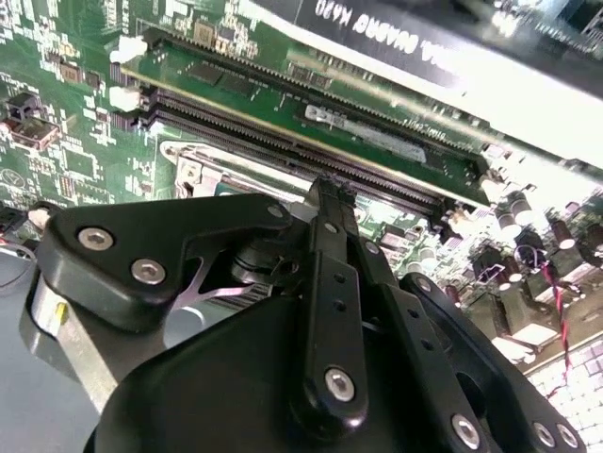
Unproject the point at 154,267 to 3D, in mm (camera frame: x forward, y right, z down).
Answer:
(72, -28, 8)

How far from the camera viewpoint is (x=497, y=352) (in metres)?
0.100

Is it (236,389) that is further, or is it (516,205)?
(516,205)

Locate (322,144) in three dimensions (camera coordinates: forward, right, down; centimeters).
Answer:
(12.4, 0.8, -2.6)

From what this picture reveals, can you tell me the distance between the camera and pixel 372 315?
0.098 metres

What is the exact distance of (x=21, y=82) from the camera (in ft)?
0.532

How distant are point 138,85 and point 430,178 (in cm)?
11.4

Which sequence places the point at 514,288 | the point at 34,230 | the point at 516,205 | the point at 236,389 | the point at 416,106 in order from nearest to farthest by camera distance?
1. the point at 236,389
2. the point at 416,106
3. the point at 516,205
4. the point at 514,288
5. the point at 34,230

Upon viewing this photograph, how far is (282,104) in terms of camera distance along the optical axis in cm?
13.3

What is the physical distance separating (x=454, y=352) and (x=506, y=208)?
0.097m

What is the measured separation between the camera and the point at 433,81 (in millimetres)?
69

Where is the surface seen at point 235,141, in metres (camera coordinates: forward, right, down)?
(0.161, -0.028, -0.036)

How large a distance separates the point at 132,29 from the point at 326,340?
0.136m

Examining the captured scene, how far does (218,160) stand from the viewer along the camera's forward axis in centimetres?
17.3

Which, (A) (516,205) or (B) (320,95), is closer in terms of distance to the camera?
(B) (320,95)

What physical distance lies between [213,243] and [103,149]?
12.2 centimetres

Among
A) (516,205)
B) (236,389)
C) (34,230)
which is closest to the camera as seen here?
(236,389)

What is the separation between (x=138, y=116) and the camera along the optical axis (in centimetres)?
15.0

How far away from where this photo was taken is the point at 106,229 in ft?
0.246

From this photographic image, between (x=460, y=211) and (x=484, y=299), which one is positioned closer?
(x=460, y=211)

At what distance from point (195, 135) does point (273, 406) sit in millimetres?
130

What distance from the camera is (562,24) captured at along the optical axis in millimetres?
116

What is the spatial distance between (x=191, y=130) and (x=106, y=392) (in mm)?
120
